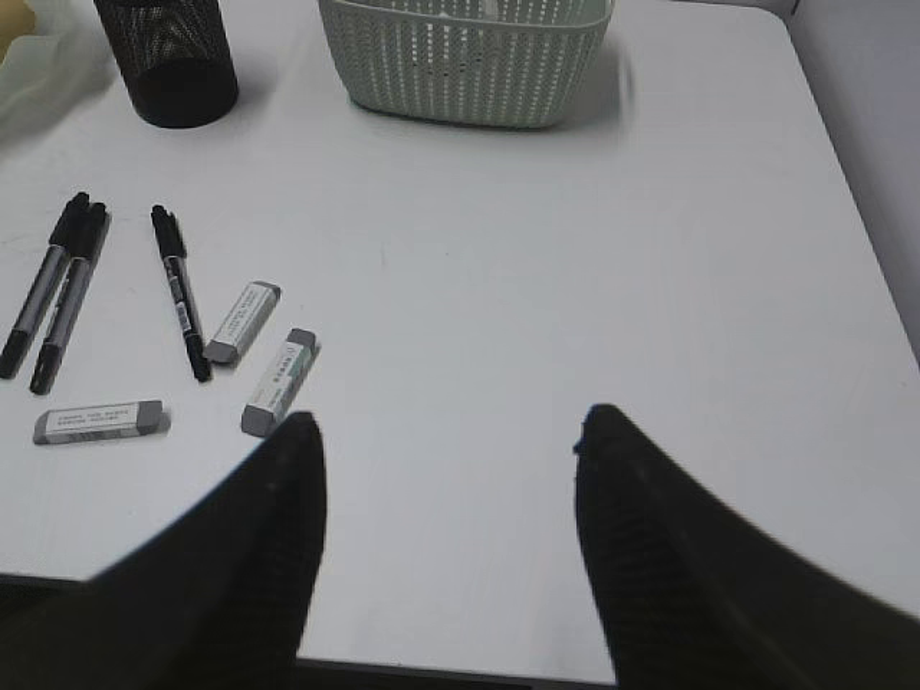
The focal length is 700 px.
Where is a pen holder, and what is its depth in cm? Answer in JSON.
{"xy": [170, 49], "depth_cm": 45.9}
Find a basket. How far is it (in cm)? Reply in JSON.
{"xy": [499, 63], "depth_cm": 45.9}
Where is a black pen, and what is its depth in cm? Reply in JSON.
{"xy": [170, 243], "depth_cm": 42.2}
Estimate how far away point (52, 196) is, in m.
0.451
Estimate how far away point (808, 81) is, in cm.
58.5
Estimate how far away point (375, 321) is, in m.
0.403
